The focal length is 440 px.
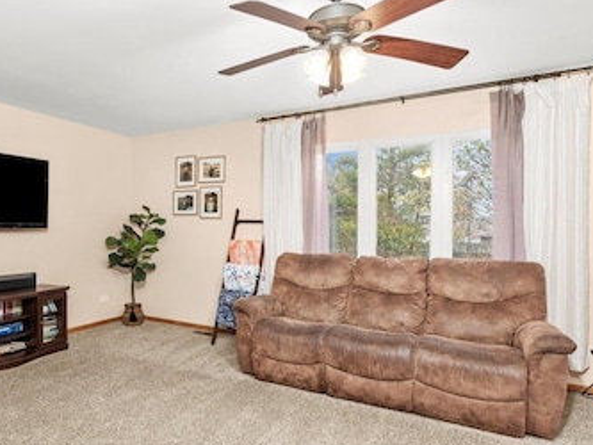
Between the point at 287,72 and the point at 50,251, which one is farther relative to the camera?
the point at 50,251

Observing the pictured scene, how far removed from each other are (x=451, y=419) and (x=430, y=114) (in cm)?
242

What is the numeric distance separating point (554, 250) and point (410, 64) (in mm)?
1697

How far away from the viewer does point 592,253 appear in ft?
11.7

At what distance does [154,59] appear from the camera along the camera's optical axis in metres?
2.93

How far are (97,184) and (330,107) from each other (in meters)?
2.74

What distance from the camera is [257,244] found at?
4625 mm

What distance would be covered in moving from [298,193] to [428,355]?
2.00 metres

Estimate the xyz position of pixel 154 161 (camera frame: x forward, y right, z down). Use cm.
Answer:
(523, -179, -75)

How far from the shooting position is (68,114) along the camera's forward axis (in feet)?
13.8

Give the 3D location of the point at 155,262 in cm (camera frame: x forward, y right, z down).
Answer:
(519, -176, 50)

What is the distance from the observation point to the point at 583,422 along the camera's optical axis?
3003 millimetres

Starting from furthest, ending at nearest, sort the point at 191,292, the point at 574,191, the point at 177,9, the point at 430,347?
1. the point at 191,292
2. the point at 574,191
3. the point at 430,347
4. the point at 177,9

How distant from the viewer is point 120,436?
2310 millimetres

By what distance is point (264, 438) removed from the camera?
8.06ft

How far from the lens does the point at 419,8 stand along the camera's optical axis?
181 centimetres

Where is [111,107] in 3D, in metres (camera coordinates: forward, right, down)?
(4.01, -1.80, -1.10)

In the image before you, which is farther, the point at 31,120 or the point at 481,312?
the point at 31,120

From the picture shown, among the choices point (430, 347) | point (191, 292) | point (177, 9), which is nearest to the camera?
point (177, 9)

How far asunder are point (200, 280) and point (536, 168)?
3328 mm

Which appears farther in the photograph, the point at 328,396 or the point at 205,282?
the point at 205,282

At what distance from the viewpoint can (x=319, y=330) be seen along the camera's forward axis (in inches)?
129

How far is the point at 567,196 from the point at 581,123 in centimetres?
51
